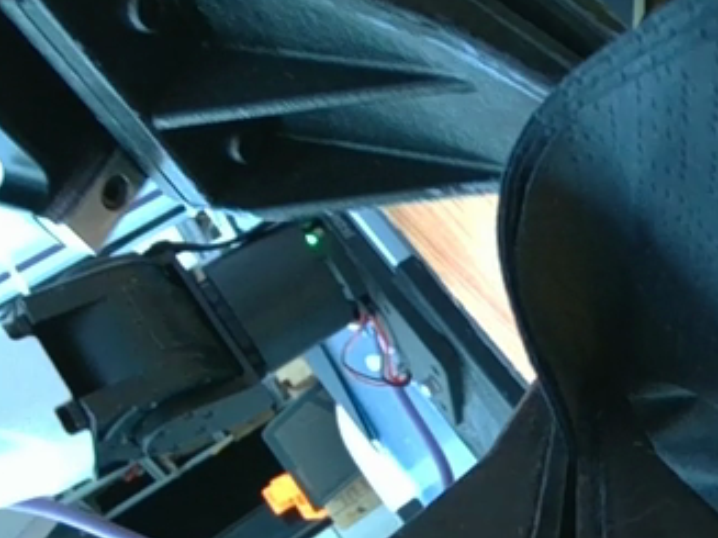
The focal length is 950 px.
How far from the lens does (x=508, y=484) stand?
3.74 inches

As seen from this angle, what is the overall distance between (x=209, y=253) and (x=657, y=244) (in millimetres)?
400

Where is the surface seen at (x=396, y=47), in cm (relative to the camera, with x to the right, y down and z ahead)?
(0.6, -3.0, 13.1)

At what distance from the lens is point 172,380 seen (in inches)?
16.77

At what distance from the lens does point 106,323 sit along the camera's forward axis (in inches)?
16.99

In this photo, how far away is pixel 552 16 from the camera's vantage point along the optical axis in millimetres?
134

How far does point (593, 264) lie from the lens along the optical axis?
0.367 ft

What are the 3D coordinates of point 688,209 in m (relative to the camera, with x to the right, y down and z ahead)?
(0.036, -0.007, 0.100)

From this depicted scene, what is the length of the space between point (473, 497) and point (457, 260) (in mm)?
254

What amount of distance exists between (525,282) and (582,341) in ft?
0.05

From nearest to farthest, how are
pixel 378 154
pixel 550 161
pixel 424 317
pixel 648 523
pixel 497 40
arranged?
1. pixel 648 523
2. pixel 550 161
3. pixel 497 40
4. pixel 378 154
5. pixel 424 317

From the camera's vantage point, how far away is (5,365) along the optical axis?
0.41 meters

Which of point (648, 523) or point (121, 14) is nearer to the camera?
point (648, 523)

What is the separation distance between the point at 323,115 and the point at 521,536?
0.09m

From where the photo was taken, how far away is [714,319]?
109 millimetres

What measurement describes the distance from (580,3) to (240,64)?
0.05 metres

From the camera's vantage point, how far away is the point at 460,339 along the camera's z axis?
1.332 feet

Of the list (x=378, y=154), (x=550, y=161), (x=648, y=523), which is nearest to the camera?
(x=648, y=523)

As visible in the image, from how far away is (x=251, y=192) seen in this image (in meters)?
0.17

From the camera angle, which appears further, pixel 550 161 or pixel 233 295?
pixel 233 295

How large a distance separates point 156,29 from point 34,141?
28 millimetres

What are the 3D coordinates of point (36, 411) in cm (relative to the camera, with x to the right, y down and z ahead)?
(-12.2, 5.6, 40.8)

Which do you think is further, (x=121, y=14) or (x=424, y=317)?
(x=424, y=317)
